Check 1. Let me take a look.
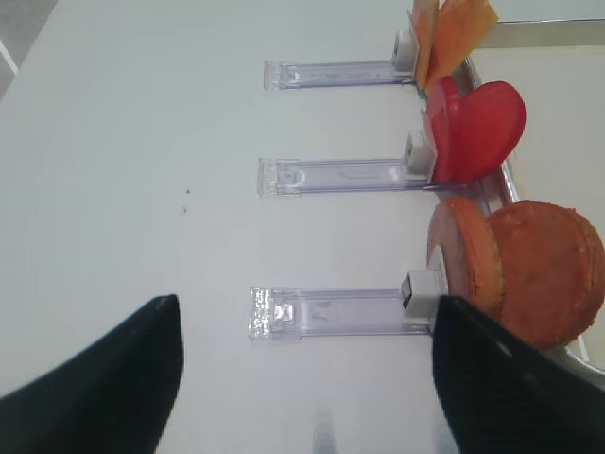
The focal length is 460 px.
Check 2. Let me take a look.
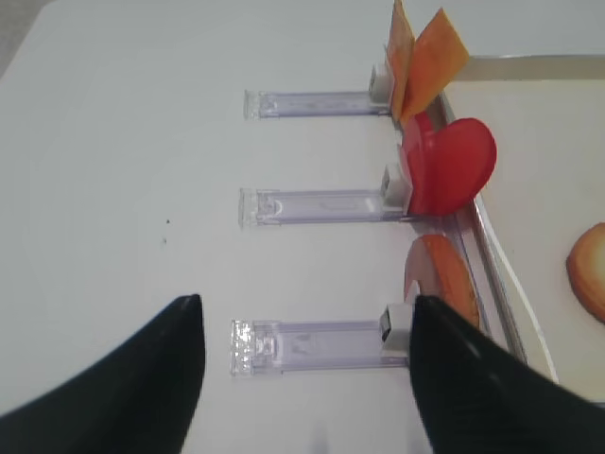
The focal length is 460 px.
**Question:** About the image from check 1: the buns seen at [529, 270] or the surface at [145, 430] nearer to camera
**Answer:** the surface at [145, 430]

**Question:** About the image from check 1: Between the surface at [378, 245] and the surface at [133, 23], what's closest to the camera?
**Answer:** the surface at [378, 245]

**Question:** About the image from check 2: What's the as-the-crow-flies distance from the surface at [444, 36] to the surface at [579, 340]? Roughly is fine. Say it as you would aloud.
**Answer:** twenty-eight centimetres

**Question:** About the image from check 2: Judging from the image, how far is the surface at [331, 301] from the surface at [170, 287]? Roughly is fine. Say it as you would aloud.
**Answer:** thirteen centimetres

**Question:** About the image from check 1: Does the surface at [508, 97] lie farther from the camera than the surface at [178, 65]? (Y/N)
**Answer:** N

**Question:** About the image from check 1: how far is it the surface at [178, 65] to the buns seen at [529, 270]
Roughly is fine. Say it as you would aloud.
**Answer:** forty-one centimetres

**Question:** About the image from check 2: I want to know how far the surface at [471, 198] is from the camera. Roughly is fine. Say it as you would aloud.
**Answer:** thirty-six centimetres

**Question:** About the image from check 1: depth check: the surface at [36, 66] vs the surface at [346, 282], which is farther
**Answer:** the surface at [36, 66]

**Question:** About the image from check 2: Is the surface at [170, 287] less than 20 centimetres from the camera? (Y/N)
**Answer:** N

